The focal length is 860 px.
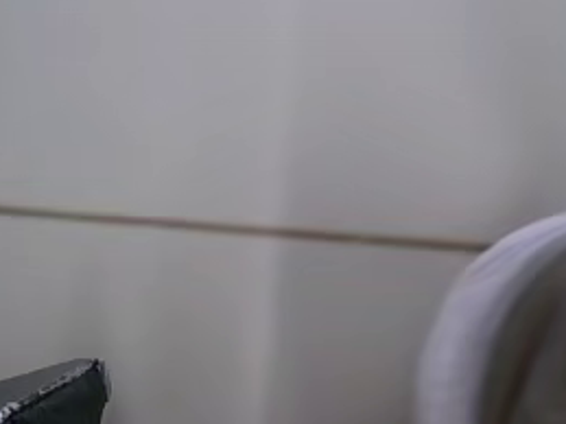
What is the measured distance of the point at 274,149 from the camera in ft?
0.893

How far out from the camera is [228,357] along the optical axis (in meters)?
0.246

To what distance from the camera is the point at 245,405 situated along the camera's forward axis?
239 mm

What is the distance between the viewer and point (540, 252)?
208 mm

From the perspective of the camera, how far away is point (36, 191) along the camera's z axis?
270 mm

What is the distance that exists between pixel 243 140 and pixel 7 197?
0.242 ft

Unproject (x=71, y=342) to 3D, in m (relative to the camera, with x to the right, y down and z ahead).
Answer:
(-0.061, 0.038, 0.249)

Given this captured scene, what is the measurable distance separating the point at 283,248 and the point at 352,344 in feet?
0.120

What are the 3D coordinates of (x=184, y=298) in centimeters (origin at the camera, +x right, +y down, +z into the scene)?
(-2.8, 2.6, 25.4)

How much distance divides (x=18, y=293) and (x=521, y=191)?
15.3 centimetres

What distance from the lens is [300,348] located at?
0.246 meters

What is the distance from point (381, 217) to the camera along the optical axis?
26.1 centimetres

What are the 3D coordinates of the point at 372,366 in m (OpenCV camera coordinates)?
(0.026, 0.044, 0.242)

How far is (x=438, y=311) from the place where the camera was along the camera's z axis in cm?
24.8

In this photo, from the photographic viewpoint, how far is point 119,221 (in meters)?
0.268
